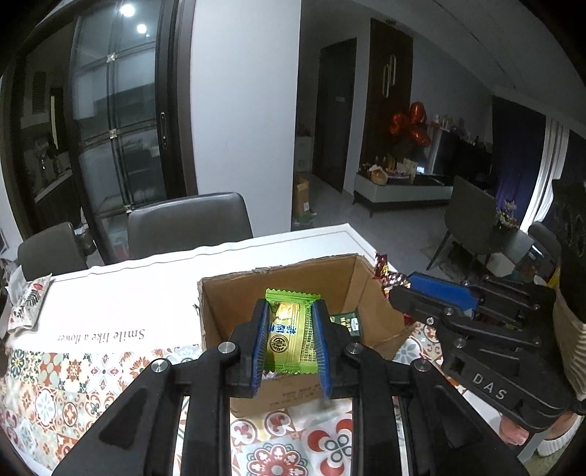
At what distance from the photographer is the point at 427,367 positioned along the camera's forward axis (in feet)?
0.20

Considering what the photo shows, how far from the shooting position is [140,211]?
54.4 cm

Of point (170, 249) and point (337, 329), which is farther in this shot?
point (170, 249)

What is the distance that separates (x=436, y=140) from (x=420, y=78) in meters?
0.92

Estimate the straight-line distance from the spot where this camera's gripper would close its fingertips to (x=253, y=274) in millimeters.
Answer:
166

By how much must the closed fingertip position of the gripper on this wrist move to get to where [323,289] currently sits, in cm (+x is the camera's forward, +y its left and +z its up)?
(22.1, -5.4, -2.9)

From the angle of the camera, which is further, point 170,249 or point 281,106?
point 281,106

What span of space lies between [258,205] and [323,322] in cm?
138.9

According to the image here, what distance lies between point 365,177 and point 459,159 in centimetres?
198.1

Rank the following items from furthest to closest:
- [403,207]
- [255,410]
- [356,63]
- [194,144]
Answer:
[403,207]
[356,63]
[194,144]
[255,410]

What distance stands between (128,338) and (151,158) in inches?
45.93

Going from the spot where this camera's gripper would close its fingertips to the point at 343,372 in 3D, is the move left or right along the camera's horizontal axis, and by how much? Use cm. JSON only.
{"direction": "right", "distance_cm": 1.9}

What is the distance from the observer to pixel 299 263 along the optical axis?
309 mm

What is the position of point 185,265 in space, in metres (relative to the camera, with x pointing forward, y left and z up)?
(0.522, 0.262, -0.042)

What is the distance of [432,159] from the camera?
2.56 metres

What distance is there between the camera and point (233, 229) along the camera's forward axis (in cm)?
63.5

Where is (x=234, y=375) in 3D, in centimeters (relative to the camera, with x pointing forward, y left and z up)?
(7.0, 2.0, -4.5)

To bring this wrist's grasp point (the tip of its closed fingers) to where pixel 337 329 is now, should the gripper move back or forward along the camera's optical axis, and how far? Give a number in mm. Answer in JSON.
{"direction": "back", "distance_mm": 37}

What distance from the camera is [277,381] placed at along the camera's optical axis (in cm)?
18.0

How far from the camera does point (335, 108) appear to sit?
8.393 feet

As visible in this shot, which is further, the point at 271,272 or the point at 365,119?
the point at 365,119

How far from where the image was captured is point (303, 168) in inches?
137.77

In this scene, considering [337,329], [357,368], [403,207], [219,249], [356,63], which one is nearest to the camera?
[357,368]

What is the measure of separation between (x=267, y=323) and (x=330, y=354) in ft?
0.13

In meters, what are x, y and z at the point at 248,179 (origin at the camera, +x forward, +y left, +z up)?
(1.307, 0.252, 0.418)

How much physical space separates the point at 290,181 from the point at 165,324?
3.978 feet

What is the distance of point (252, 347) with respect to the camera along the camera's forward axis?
0.08 metres
